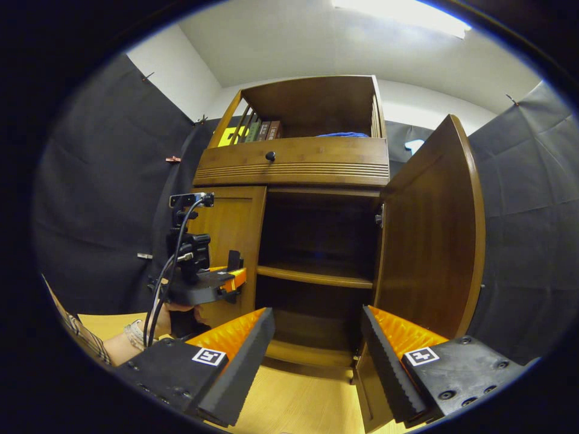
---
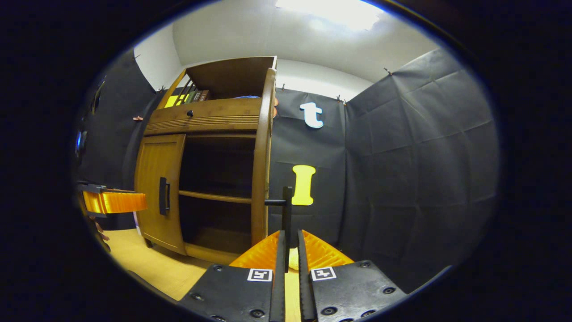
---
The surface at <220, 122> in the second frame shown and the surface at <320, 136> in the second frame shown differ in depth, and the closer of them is the surface at <220, 122> in the second frame shown.
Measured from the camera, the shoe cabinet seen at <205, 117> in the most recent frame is 41 centimeters away.
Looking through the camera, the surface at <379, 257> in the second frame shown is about 53 centimeters away.
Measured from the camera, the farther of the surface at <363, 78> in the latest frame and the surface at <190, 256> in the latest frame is the surface at <363, 78> in the latest frame.
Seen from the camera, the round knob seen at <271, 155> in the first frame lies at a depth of 45 centimeters.
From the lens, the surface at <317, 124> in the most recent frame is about 106 centimeters away.
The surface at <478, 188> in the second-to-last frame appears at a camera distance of 9 centimeters.
